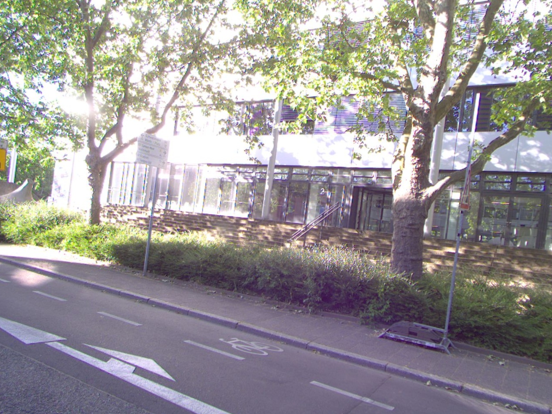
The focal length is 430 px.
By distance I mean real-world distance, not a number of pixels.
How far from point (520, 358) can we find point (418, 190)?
3.43m

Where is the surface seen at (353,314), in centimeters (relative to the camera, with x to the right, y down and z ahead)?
(152, 204, 838)

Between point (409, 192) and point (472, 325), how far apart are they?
2729 mm

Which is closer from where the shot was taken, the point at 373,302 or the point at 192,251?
the point at 373,302

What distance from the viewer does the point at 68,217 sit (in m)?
15.7

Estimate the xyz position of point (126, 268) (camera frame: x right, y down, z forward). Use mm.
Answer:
(-4138, 1650, 11848)

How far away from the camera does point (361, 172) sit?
90.1 ft

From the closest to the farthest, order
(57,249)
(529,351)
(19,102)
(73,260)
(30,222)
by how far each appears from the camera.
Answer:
(529,351), (73,260), (57,249), (30,222), (19,102)

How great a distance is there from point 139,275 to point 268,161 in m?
10.6

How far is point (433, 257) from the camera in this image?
14814mm

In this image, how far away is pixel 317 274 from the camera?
8905 millimetres

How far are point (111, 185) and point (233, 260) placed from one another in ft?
83.4

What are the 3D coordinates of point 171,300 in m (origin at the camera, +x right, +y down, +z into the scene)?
(-2.13, 1.84, 8.72)

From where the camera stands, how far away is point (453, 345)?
726 cm

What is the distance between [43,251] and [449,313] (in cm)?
1241

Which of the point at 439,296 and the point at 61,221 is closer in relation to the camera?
the point at 439,296

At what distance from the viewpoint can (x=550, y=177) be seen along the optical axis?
18.2 meters

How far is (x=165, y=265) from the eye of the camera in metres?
11.2

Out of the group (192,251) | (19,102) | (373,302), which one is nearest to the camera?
(373,302)

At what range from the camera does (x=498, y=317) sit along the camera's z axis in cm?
740

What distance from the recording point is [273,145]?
20663 mm

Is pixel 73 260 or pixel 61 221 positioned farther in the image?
pixel 61 221

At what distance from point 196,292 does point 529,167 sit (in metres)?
15.6
